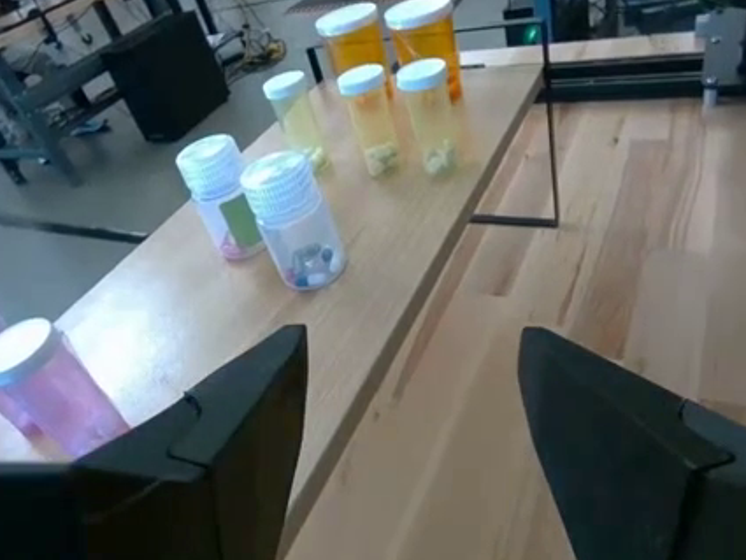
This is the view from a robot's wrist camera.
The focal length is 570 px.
Tapping the white ribbed cap at 211,160 on its left edge sends it which way, away from the centre or toward the centre of the image?
Toward the centre.
If a function returns true when its first argument is farther from the camera, does `check(the white ribbed cap at 211,160, the pink bottle at 30,366)` return true?
Yes.
Would the pink bottle at 30,366 have to shift right in the image to move horizontally toward the white ribbed cap at 211,160?
Yes.
Making a collage where they overlap and the real depth order is kept, which of the pink bottle at 30,366 or the white ribbed cap at 211,160 goes behind?
The white ribbed cap.
Splitting the image down the middle and listing items per half, on which half's list, right or left, does the pink bottle at 30,366 not appear?
Right.
